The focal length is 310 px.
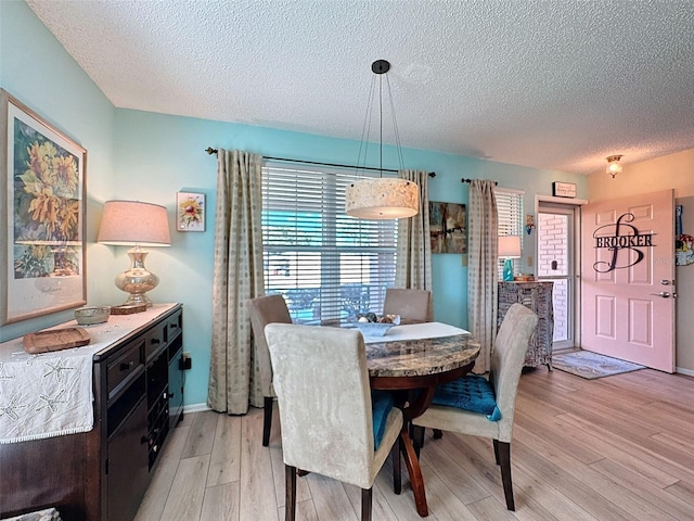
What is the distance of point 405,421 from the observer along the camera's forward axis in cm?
165

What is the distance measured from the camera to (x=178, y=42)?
1.72m

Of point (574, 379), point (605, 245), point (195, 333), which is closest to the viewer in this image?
point (195, 333)

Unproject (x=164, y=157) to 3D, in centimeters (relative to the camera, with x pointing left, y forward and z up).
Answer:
(149, 253, 84)

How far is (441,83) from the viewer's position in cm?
209

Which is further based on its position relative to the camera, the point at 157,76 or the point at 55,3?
the point at 157,76

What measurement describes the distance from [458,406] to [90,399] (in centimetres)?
164

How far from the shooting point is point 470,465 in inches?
75.2

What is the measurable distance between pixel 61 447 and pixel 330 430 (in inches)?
38.4

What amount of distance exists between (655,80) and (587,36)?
2.84 ft

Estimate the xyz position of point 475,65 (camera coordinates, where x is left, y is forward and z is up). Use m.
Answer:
(-0.79, 1.91, 1.20)

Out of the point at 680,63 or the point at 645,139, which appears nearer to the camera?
the point at 680,63

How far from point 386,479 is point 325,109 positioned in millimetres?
2590

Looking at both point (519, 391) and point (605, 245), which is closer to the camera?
point (519, 391)

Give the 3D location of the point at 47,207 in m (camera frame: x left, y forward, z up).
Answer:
(1.50, 1.56, 0.26)

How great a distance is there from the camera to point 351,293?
3107 millimetres

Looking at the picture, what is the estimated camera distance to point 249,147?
9.00 ft

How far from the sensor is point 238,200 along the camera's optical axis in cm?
259

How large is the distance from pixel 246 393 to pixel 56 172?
194cm

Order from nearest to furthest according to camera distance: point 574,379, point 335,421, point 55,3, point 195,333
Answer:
point 335,421
point 55,3
point 195,333
point 574,379

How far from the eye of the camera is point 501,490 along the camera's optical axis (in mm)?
1693

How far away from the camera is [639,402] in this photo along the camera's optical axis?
8.92 feet

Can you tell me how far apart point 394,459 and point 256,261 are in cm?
176
